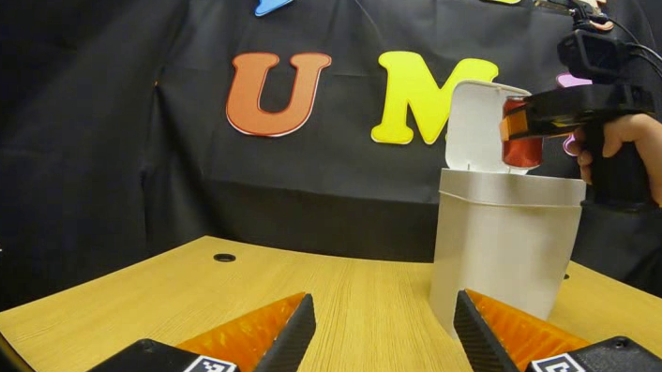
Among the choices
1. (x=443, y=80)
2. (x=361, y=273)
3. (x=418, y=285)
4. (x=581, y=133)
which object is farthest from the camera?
(x=443, y=80)

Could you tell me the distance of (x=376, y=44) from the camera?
0.758 meters

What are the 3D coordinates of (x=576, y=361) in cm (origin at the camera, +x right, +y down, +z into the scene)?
(7.0, 6.4, 5.3)

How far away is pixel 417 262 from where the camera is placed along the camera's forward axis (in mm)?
735

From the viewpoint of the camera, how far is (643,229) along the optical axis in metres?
0.563

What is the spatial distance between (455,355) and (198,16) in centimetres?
120.0

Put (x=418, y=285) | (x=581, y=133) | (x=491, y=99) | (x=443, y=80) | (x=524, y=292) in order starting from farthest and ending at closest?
(x=443, y=80) → (x=418, y=285) → (x=491, y=99) → (x=524, y=292) → (x=581, y=133)

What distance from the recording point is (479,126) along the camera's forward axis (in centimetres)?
47.6

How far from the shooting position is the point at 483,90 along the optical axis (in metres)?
0.462

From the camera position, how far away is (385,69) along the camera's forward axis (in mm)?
754

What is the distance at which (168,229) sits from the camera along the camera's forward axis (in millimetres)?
832

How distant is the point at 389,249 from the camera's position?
75.0 centimetres

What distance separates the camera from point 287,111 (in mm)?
792

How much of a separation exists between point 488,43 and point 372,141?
49.5cm

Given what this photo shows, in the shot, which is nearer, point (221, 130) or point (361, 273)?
point (361, 273)

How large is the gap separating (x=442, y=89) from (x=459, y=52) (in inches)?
5.93

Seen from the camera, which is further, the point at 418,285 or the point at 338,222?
the point at 338,222

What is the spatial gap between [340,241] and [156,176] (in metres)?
0.600

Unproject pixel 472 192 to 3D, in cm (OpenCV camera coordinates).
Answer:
(16.7, 1.0, 32.8)

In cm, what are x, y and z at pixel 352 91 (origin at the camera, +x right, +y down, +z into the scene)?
(5.0, -29.1, 77.7)

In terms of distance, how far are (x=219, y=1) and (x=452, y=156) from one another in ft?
3.149

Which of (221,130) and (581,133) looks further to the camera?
(221,130)

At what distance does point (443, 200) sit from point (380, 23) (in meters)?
0.653
